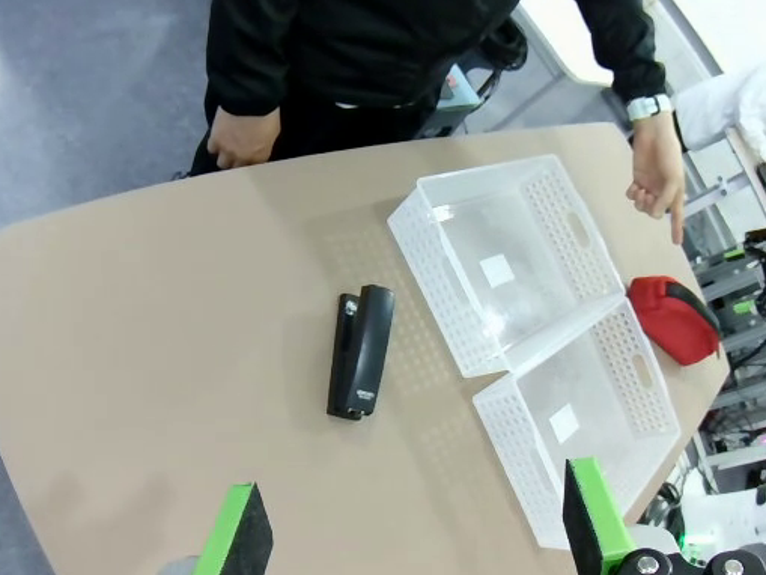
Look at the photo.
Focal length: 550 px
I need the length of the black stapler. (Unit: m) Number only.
0.116
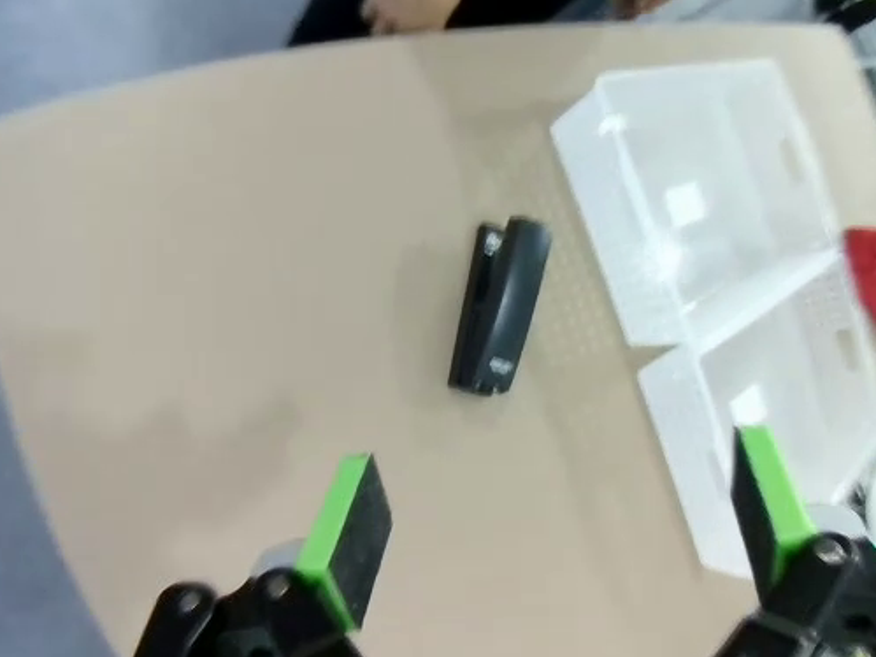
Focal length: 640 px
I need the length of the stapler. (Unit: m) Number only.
0.117
